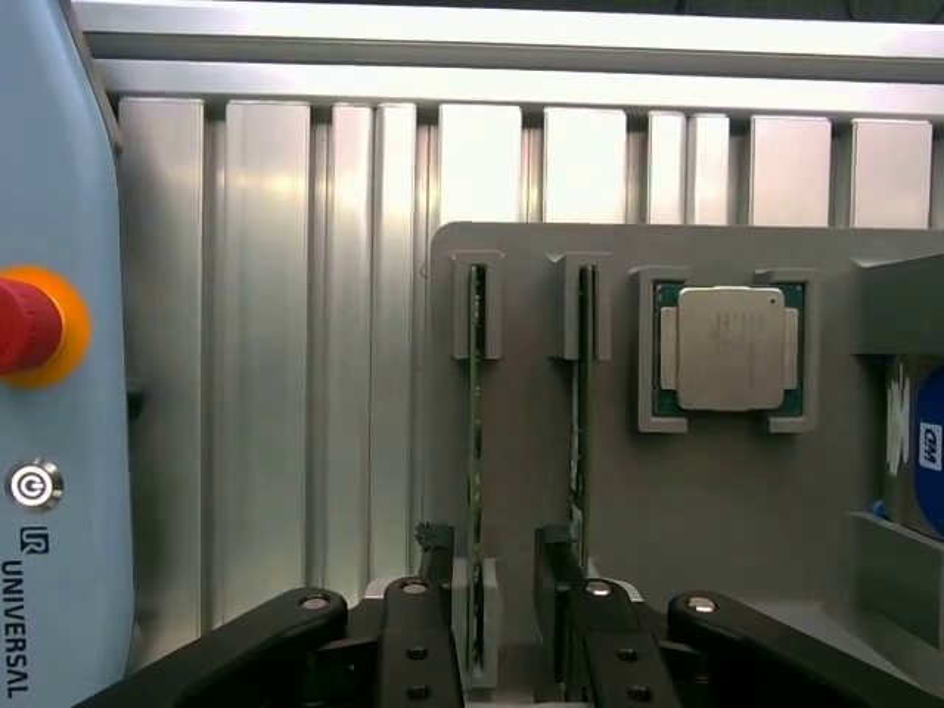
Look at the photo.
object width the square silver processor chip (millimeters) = 38
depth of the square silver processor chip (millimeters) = 200
